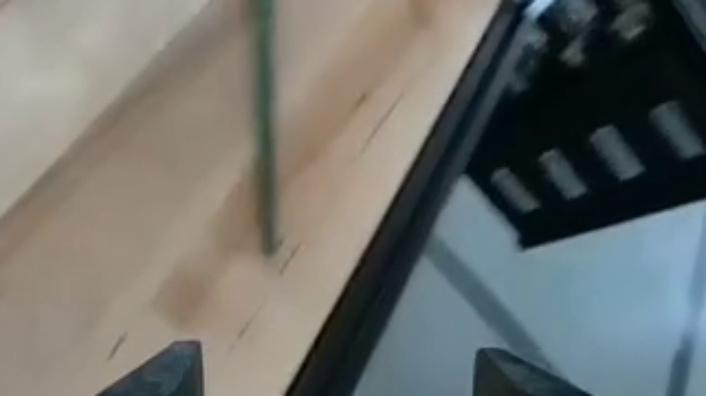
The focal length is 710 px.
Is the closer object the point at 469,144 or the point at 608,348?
the point at 469,144

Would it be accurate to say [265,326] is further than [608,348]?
No

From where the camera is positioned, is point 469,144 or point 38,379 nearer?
point 38,379

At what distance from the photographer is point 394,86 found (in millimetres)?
287

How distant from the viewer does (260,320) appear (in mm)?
213

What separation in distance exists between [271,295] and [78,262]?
0.203ft

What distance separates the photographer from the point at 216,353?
20.0 cm

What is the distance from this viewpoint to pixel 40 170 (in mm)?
182

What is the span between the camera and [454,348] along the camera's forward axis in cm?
152.2

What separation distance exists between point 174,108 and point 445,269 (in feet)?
4.589

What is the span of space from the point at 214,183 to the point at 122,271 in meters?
0.043

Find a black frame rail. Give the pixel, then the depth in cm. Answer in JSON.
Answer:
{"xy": [412, 234], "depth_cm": 26.9}

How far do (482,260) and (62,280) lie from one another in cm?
154.5

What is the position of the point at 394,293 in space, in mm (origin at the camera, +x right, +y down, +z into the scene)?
(14, 34, 254)

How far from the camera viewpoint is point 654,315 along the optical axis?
6.971ft

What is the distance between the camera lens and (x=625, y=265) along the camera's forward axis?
6.894 ft

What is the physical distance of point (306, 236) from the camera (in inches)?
9.24

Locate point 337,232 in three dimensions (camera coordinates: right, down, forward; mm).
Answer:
(-6, 12, 244)
